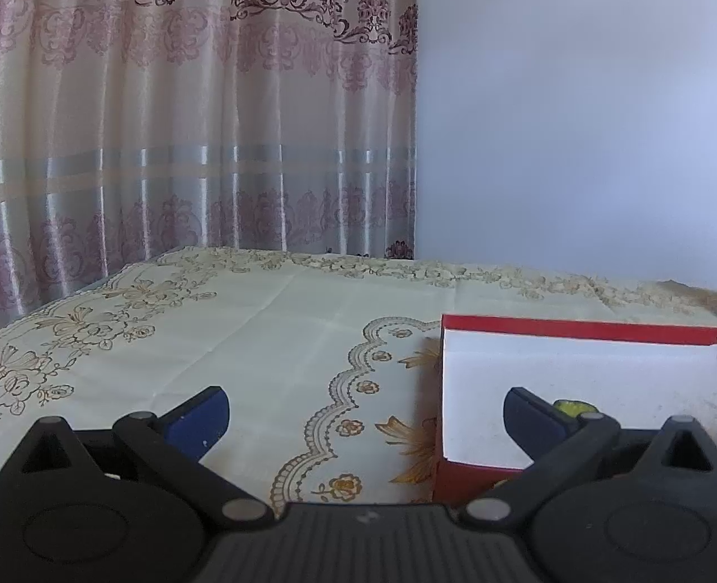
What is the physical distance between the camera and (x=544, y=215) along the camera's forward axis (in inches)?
43.04

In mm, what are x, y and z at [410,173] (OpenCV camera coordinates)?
(166, -382, 1310)

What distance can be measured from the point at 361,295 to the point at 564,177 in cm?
83.8

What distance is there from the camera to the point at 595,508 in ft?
0.174

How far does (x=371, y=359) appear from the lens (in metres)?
0.354

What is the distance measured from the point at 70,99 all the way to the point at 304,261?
1.726ft

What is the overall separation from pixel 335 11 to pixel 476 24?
0.426 meters

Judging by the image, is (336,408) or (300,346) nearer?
(336,408)

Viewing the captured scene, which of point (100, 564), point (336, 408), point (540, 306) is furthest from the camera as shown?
point (540, 306)

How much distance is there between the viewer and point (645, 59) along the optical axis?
30.48 inches

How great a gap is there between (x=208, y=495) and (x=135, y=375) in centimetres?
28.9

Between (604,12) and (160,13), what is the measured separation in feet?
3.629

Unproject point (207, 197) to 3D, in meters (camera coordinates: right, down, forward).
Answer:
(-0.320, -0.198, 0.826)

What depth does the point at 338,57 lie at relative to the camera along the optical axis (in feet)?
3.411

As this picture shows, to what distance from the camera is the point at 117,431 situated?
83 millimetres

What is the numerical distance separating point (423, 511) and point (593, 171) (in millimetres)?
1159

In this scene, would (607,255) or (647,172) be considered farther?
(607,255)

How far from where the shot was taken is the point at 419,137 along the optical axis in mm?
1265

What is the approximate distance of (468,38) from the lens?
1066 mm

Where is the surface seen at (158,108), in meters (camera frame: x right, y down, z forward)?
(-0.409, -0.370, 0.723)

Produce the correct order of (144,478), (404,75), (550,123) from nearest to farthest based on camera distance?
(144,478) < (550,123) < (404,75)

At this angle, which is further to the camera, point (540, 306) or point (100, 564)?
point (540, 306)

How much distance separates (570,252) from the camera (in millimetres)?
1071
